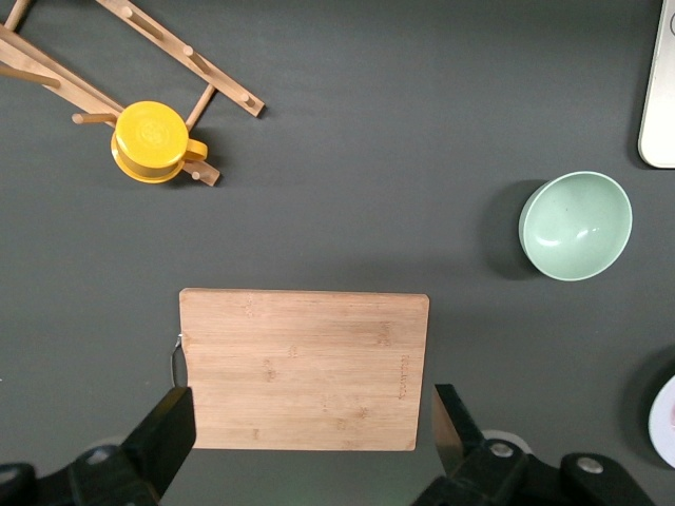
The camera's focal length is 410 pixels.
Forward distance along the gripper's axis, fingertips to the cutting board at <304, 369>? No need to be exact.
approx. 39 centimeters
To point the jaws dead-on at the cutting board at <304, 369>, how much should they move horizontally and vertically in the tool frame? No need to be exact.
left by 4 centimeters / down by 13 centimeters
